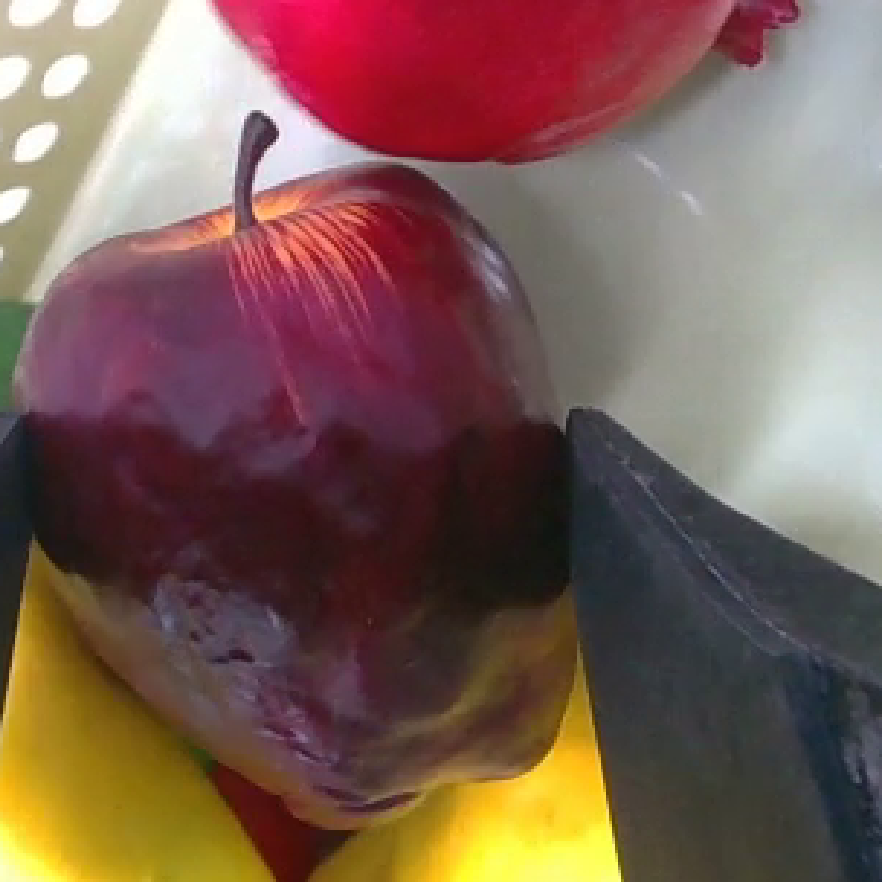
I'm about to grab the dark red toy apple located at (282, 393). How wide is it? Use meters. 0.063 meters
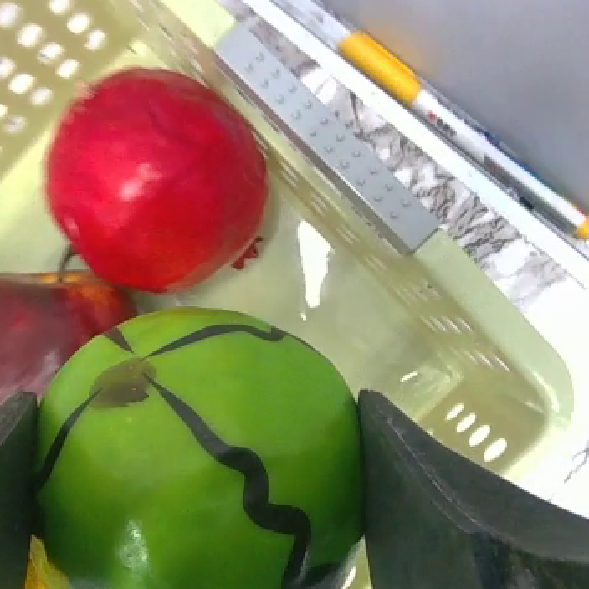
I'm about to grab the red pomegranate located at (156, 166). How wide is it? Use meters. 0.067 meters
